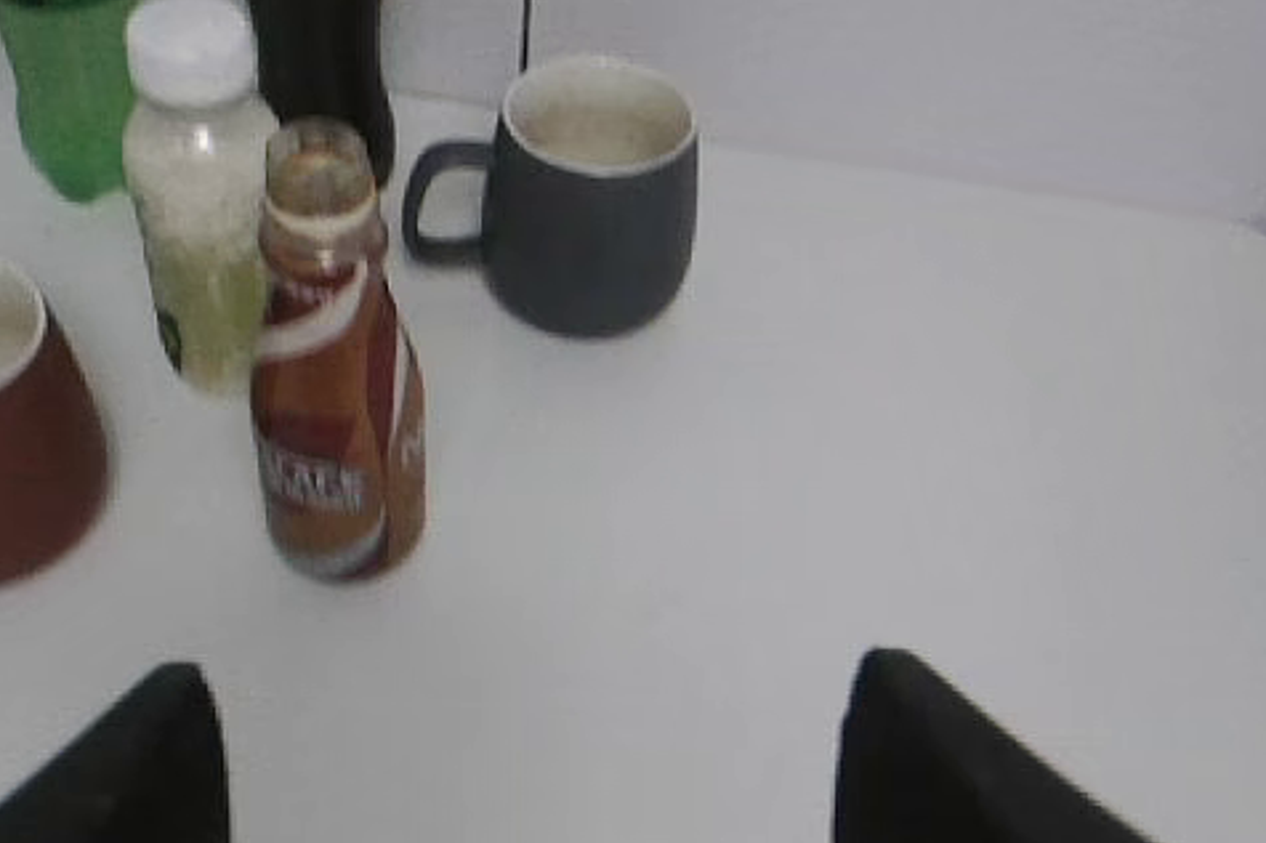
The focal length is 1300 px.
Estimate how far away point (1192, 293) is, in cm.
58.6
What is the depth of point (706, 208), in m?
0.600
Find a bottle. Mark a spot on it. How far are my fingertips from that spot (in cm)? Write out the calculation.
Where the fingertips would meet: pixel (540, 762), depth: about 12.1 cm
Bottle: pixel (339, 384), depth: about 38.5 cm
Ahead = object depth - fingertip depth = 38.5 - 12.1 = 26.4 cm
Right of the fingertips: about -6.2 cm
Down from the fingertips: about -5.6 cm
Total distance = sqrt(ahead^2 + right^2 + down^2) = sqrt(26.4^2 + (-6.2)^2 + (-5.6)^2) = 27.7 cm
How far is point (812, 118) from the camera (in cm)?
61.7
